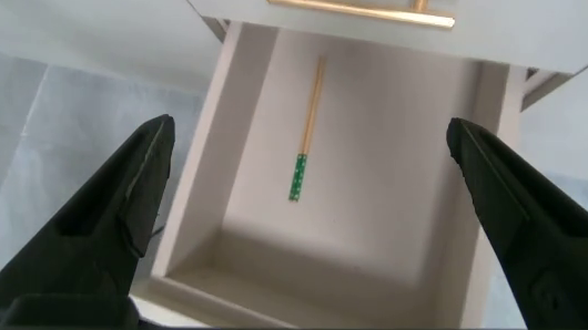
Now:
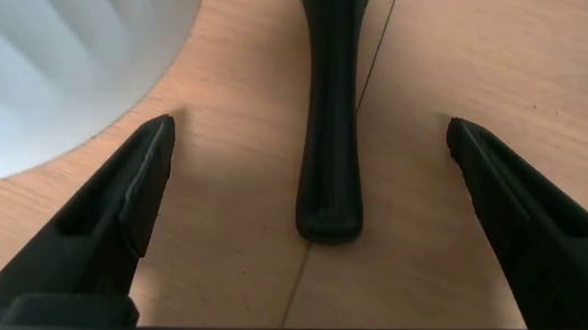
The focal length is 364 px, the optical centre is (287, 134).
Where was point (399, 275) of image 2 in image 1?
out of view
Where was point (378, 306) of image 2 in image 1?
out of view
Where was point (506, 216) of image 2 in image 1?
on the gripper
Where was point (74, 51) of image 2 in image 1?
out of view
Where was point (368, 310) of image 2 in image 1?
out of view
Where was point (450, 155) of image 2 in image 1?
on the gripper
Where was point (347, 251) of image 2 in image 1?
out of view
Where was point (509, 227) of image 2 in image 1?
on the gripper
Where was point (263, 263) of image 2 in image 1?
out of view
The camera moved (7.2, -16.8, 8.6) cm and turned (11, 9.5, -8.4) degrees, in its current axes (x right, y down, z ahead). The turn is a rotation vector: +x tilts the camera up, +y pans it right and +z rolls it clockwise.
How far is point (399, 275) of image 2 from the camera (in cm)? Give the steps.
In image 1: out of view, so can't triangulate
Estimated depth ≈ 12.7 cm
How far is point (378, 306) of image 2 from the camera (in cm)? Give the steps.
In image 1: out of view, so can't triangulate
Estimated depth ≈ 12.3 cm
